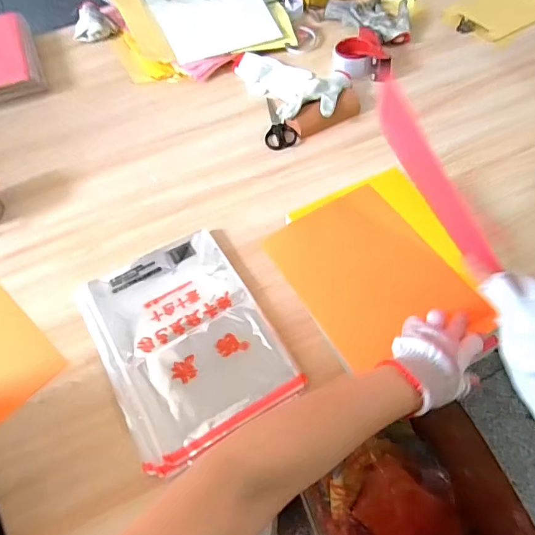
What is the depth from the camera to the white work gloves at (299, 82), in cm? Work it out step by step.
Edge pixels: (235, 68), (342, 92)
Real size across the view ≈ 24.0 cm
Size in the image = sqrt((342 - 235)^2 + (92 - 68)^2) = 110 px
Focal length ≈ 420 px
Distance = focal length * real size / size in the image = 420 * 24.0 / 110 = 91.6 cm
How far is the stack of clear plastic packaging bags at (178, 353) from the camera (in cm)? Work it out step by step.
Edge pixels: (123, 267), (228, 433)
Real size across the view ≈ 30.5 cm
Size in the image = sqrt((228 - 123)^2 + (433 - 267)^2) = 196 px
Distance = focal length * real size / size in the image = 420 * 30.5 / 196 = 65.4 cm
